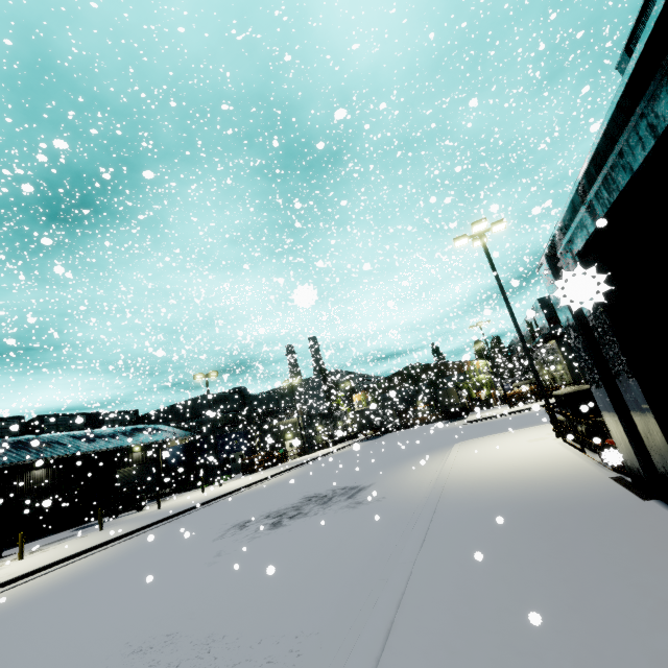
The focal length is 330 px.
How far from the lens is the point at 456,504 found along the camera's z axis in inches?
322

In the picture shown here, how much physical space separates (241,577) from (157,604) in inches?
71.4

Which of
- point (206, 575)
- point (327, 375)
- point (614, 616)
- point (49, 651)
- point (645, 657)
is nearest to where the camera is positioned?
point (645, 657)

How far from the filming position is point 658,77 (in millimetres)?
3107

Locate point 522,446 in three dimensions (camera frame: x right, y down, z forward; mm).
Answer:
(7650, 4556, 13562)

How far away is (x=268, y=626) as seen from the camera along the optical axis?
5.30m

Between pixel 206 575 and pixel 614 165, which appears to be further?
pixel 206 575

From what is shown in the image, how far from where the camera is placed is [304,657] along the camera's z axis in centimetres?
436

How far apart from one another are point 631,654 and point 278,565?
684 cm

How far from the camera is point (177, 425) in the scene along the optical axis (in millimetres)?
42062

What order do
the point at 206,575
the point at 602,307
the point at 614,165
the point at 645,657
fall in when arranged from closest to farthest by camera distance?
the point at 645,657 → the point at 614,165 → the point at 602,307 → the point at 206,575

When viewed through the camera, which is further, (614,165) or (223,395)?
(223,395)

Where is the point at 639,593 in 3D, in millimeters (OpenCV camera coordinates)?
(3306, 2809, 3617)

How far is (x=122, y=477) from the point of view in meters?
36.6

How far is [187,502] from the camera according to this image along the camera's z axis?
22906 millimetres

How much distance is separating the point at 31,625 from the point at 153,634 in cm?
460

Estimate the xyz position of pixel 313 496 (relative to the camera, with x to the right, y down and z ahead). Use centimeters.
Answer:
(-94, 746, 1535)

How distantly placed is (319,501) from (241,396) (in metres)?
35.6

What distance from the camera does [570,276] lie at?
1.22 m

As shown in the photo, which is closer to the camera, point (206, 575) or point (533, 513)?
point (533, 513)

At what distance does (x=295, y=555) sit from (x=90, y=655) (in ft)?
13.3

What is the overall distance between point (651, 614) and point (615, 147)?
16.7ft

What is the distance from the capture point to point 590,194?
4.99 m
